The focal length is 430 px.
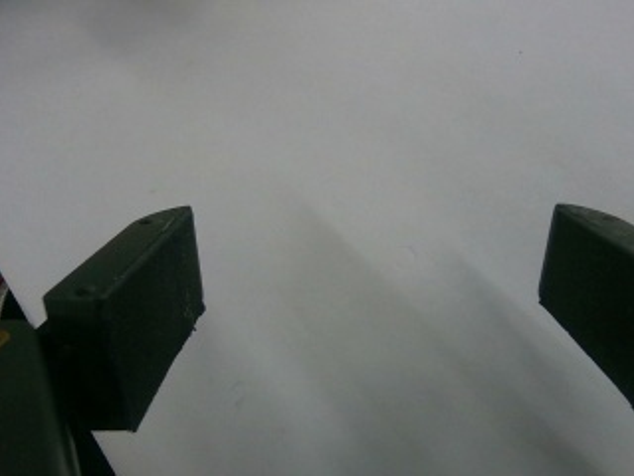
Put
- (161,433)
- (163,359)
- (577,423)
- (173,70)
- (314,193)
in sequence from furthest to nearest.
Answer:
(173,70)
(314,193)
(161,433)
(577,423)
(163,359)

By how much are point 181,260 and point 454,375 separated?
2.96 inches

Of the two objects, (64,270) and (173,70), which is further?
(173,70)

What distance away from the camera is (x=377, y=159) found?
0.144m

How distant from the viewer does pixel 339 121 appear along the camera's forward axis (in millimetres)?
153

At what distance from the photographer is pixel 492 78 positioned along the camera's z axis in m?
0.148

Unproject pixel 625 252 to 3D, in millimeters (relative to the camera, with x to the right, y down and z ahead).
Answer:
(55, 3, 73)

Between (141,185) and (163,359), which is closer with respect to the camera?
(163,359)

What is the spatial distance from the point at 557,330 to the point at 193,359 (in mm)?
103

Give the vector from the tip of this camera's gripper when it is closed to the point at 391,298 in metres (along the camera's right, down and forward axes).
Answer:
(0.007, 0.011, 0.013)

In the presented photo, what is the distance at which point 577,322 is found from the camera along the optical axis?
0.085 meters

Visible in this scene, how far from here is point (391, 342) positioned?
4.70 inches

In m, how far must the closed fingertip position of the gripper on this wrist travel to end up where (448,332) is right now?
0.030

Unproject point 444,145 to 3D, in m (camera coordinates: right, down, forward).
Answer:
(0.043, -0.031, 0.141)

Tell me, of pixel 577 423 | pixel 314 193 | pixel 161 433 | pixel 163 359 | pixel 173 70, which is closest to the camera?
pixel 163 359

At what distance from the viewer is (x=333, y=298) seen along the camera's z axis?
0.128 metres

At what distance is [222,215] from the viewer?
0.483ft

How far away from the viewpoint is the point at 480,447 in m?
0.104

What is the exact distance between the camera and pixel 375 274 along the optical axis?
128 mm

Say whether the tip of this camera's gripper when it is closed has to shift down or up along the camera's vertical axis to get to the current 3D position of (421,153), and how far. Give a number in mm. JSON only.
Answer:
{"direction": "up", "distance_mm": 34}

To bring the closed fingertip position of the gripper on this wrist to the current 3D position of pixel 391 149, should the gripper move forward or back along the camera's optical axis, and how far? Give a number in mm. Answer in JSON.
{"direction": "forward", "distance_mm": 33}

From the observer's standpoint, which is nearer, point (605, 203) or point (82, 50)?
point (605, 203)

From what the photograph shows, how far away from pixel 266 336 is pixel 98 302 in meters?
0.069

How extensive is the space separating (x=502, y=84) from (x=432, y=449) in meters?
0.119

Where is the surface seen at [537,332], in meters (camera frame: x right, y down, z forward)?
(0.059, 0.025, 0.112)

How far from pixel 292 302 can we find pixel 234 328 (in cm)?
1.9

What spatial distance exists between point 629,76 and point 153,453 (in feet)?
0.616
